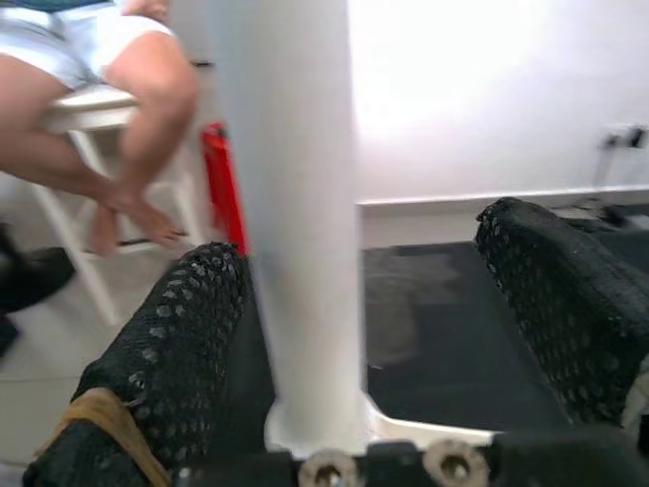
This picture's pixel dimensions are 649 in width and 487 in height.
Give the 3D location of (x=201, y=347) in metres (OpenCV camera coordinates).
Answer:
(-0.022, 0.019, 0.071)

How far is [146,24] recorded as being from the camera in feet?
2.853

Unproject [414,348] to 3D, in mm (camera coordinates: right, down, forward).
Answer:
(63, 78, 290)

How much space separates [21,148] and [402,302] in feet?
3.008

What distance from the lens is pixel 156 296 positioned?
73 millimetres

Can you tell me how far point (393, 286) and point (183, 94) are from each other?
727 mm

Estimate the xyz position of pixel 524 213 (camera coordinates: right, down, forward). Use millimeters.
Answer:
(42, -5, 86)

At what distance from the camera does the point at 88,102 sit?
88.0 cm

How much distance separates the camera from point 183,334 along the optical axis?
0.068 meters

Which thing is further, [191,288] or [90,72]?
[90,72]

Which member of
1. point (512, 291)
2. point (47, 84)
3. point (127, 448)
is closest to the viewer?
point (127, 448)

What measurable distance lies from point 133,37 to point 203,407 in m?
0.979

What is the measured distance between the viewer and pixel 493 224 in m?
0.089

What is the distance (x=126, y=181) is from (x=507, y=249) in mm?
1044

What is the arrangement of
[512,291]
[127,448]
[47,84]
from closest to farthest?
[127,448]
[512,291]
[47,84]

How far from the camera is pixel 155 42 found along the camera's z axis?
85.9 cm

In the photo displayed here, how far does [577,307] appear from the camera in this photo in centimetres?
6.6

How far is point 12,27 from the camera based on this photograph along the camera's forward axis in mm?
844

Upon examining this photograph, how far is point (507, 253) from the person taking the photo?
85mm

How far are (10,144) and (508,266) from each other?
105.0cm

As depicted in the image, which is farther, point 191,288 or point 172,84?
point 172,84

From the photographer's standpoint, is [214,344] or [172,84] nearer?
[214,344]

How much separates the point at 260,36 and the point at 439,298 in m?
0.281
